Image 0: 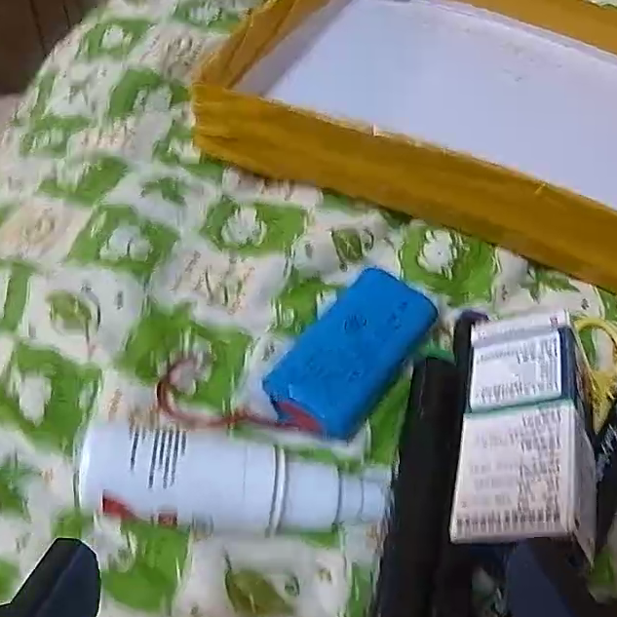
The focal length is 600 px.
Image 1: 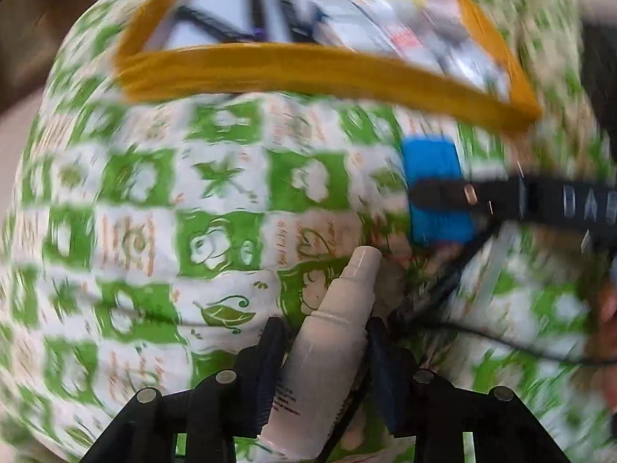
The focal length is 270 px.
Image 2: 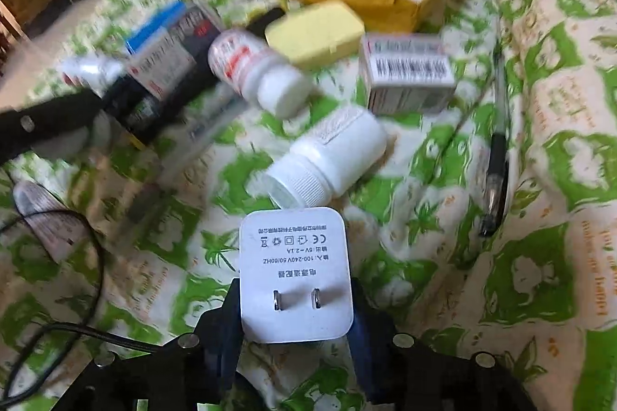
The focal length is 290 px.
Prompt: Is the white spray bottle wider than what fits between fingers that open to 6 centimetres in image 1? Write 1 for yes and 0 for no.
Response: 0

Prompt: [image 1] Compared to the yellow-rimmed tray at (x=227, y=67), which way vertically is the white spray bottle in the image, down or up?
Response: down

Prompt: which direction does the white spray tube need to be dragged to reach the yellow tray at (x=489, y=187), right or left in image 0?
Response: right

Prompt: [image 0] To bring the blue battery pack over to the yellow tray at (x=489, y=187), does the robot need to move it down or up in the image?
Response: up

